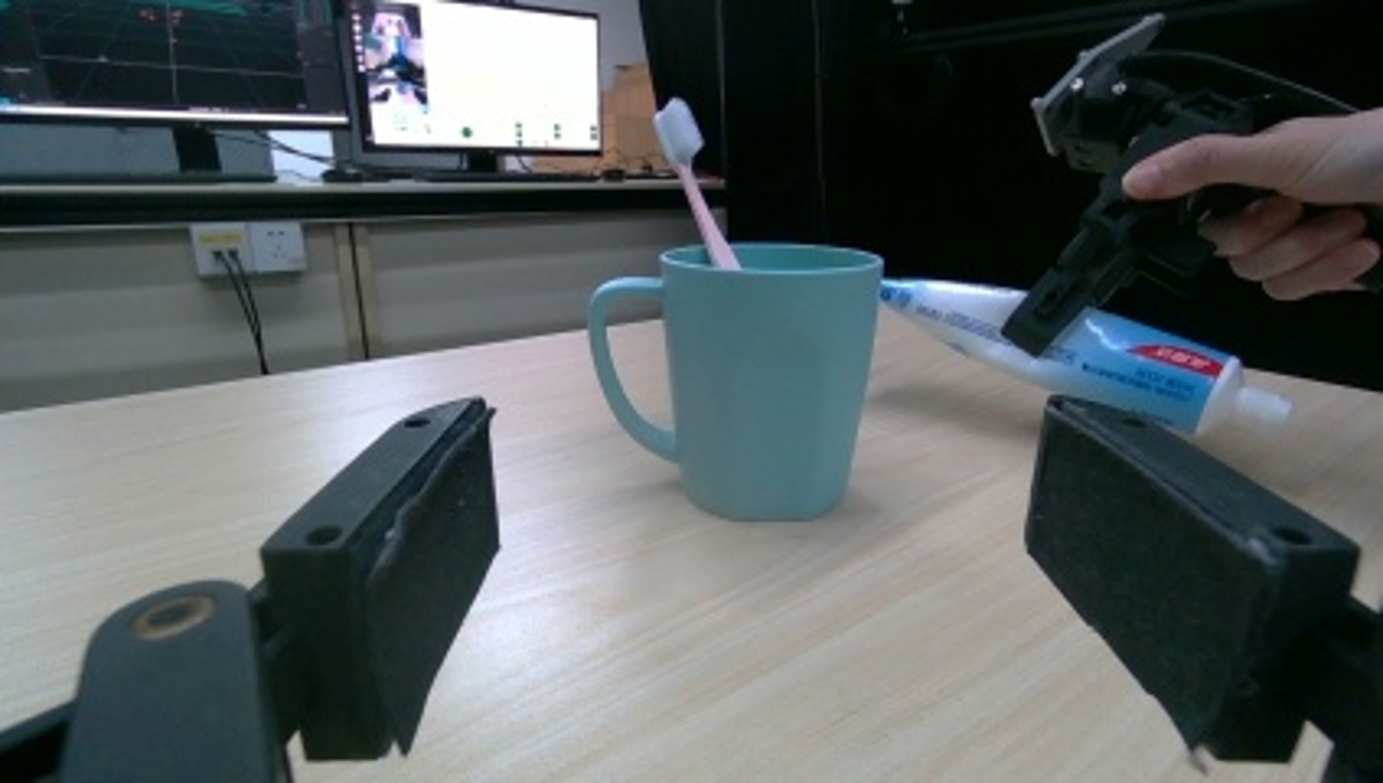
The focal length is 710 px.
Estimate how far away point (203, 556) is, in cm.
25.6
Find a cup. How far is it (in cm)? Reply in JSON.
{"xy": [771, 321], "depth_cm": 24.8}
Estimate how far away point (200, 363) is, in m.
1.255
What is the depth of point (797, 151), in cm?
154.1
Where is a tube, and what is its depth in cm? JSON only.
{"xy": [1117, 363], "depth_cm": 32.4}
